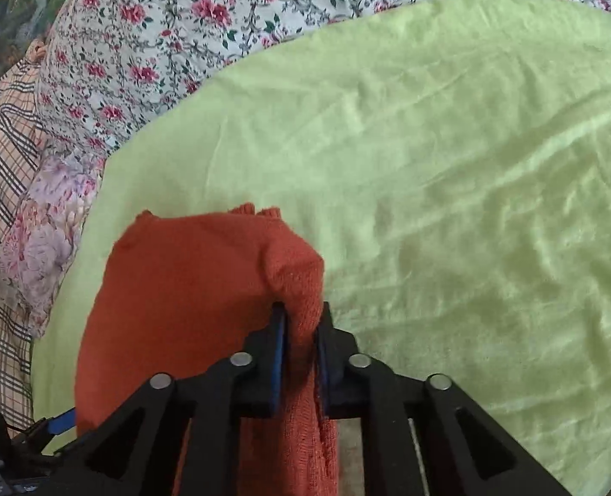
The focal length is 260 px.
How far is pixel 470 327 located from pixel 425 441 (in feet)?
0.197

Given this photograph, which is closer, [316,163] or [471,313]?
[471,313]

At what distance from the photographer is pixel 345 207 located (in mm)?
165

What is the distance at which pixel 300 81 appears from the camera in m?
0.222

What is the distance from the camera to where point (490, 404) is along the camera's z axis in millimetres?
74

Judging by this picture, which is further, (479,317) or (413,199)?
(413,199)

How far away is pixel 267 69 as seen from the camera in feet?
0.812

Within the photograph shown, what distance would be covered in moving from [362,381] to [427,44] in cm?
26.5

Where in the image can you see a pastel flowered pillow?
[42,243]

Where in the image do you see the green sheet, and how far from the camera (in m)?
(431, 174), 0.144 m

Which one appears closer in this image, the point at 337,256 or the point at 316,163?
the point at 337,256

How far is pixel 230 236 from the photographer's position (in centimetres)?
15.4

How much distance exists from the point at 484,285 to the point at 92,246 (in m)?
0.522

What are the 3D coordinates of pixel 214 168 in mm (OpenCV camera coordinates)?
(-87, -76, 232)

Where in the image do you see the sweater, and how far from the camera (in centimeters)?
(183, 285), 15.5 centimeters

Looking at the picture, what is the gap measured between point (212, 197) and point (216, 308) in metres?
0.116

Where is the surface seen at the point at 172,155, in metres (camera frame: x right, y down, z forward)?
(-0.170, -0.118, 0.290)

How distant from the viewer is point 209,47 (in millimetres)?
258

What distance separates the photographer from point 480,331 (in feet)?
0.307

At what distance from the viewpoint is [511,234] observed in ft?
0.338
